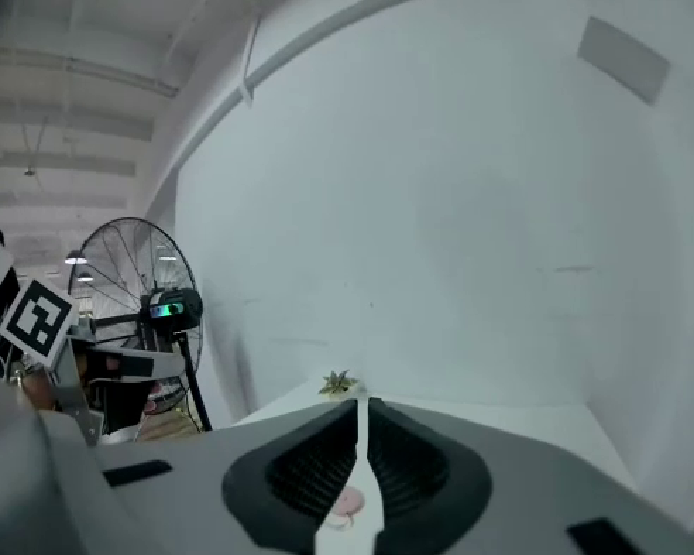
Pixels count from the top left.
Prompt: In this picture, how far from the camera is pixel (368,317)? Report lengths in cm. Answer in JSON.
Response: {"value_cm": 54.5}

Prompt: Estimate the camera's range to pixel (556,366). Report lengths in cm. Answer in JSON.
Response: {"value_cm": 30.2}

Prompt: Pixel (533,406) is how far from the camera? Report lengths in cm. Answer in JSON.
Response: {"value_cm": 31.9}

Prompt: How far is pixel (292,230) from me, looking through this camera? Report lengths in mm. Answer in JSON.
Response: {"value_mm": 687}

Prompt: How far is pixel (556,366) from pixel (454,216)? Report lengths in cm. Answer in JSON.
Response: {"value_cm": 39.7}

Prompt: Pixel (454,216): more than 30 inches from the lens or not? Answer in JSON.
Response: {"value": false}

